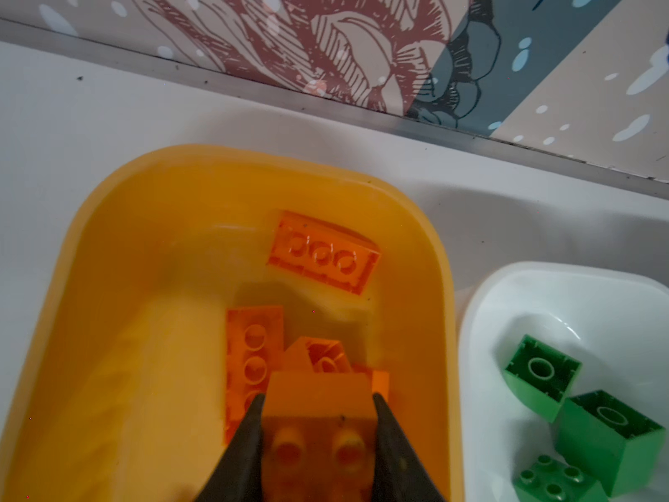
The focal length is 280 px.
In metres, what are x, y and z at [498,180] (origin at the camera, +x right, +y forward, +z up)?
(0.137, 0.247, 0.055)

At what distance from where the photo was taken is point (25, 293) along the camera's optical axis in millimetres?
145

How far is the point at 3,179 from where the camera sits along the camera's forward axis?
15.2cm

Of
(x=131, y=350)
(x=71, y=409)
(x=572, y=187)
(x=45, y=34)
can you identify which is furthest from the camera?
(x=572, y=187)

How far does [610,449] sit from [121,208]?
0.920ft

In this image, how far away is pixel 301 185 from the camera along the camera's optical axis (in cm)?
14.1

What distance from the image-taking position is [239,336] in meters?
0.152

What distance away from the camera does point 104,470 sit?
5.16 inches

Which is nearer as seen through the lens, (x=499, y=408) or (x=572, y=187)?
(x=499, y=408)

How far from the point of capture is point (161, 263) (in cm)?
15.5

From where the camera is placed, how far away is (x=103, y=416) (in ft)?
0.416

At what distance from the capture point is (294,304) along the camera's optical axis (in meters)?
0.177

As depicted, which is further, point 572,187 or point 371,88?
point 572,187

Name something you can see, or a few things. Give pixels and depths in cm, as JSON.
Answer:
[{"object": "orange brick", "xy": [318, 434], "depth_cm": 7.5}]

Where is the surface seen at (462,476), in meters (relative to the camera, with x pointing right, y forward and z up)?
(0.051, 0.119, -0.085)

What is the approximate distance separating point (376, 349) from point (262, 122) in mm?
168

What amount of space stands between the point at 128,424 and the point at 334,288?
0.429 ft

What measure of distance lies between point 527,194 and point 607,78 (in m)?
0.093
